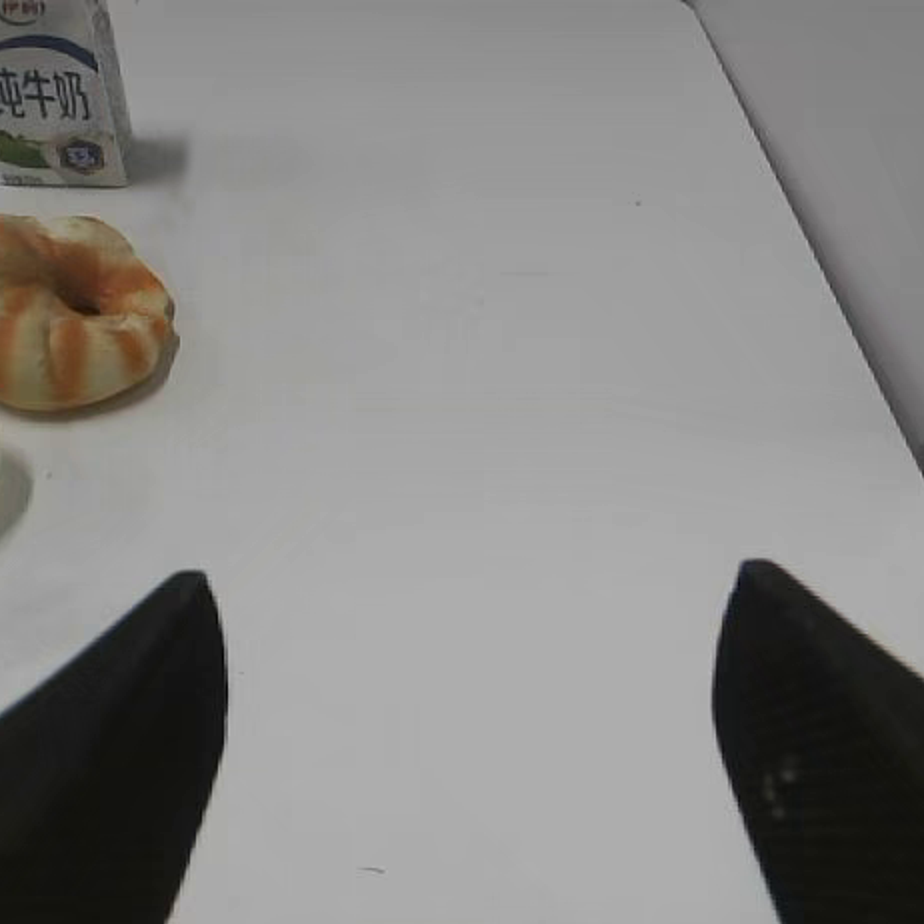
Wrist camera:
[request] Which half of the photo should I crop off to keep the bun located at 35,311, left or right?
A. left
B. right
[reply] B
[request] If this image were split down the middle into two tiles, which tile would hold the bun located at 35,311, right or left?
A. left
B. right
[reply] A
